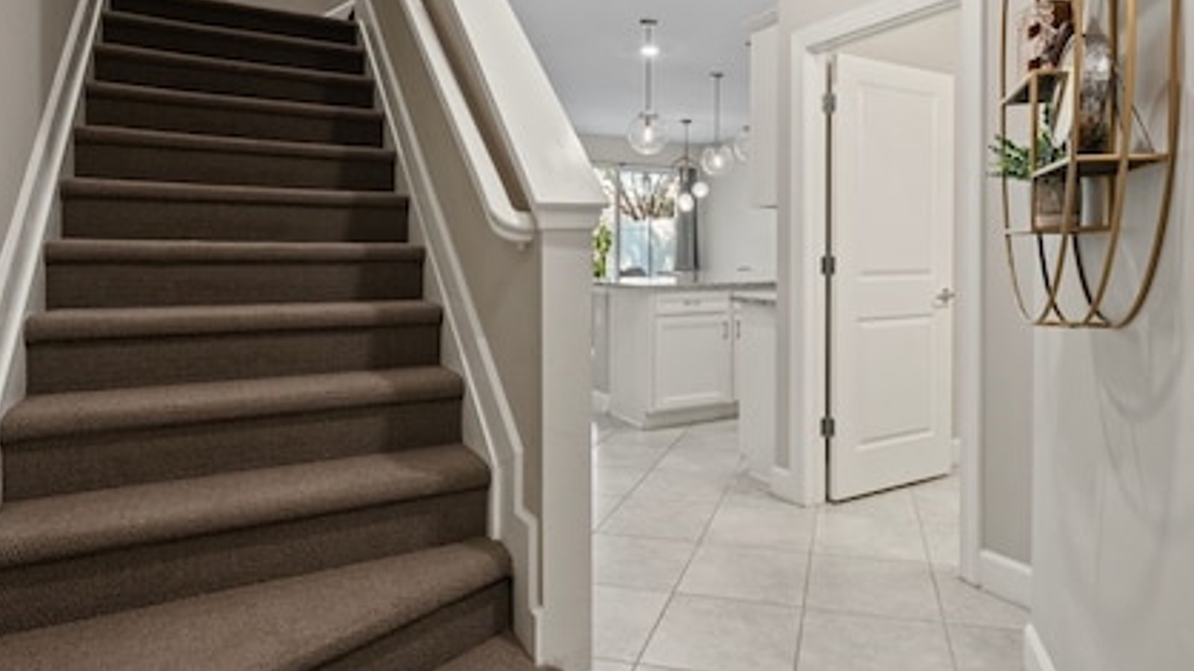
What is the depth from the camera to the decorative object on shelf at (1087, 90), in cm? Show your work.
Opposite edges: (1097, 29), (1078, 149)
Actual span parallel to the image plane ≈ 20.9 cm
Span in the image = √((1097 − 1078)² + (149 − 29)²) = 121 px
Focal length ≈ 800 px
Distance = focal length × actual span / span in the image = 800 × 20.9 / 121 = 138.2 cm
